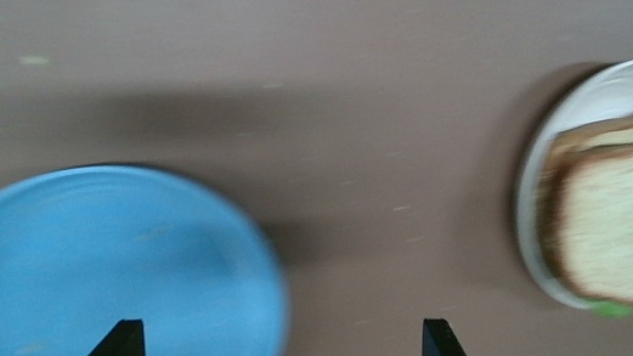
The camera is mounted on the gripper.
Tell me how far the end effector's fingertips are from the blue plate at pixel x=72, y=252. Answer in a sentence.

I'd put it at 171 mm.

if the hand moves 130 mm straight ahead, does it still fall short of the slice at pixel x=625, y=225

yes

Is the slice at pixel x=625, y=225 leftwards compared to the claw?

no

